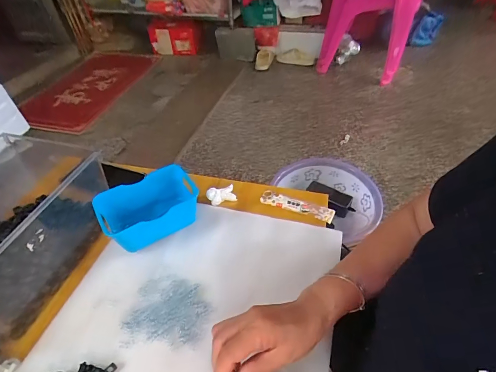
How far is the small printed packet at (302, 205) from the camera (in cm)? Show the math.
Opposite edges: (261, 195), (333, 218)
Real size ~ 13.7 cm
Size in the image = sqrt((333 - 261)**2 + (218 - 195)**2) = 76 px
Focal length ~ 310 px
Depth = focal length * real size / size in the image = 310 * 13.7 / 76 = 55.9 cm
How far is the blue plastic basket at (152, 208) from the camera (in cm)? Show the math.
Opposite edges: (101, 229), (198, 189)
Real size ~ 17.3 cm
Size in the image = sqrt((198 - 101)**2 + (229 - 189)**2) = 105 px
Depth = focal length * real size / size in the image = 310 * 17.3 / 105 = 51.1 cm
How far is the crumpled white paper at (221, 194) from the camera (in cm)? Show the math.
Opposite edges: (206, 196), (232, 189)
Real size ~ 5.2 cm
Size in the image = sqrt((232 - 206)**2 + (196 - 189)**2) = 27 px
Depth = focal length * real size / size in the image = 310 * 5.2 / 27 = 59.7 cm
